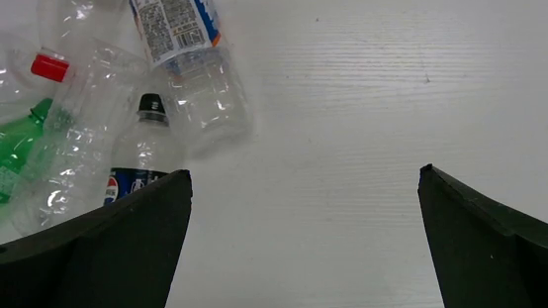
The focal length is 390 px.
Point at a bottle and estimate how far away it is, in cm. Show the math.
Position in the image: (196, 78)
Opposite edges: (145, 51), (217, 26)
Apparent size = √((217 - 145)² + (51 - 26)²) = 76 px
Real size ≈ 6.3 cm
Distance = focal length · real size / apparent size = 390 · 6.3 / 76 = 32.3 cm
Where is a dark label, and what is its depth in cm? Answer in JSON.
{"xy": [126, 181], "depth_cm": 32.3}
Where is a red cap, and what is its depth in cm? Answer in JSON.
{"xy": [46, 67], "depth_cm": 34.6}
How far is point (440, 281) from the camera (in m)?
0.126
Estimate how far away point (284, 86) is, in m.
0.380
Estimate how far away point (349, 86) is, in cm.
38.0
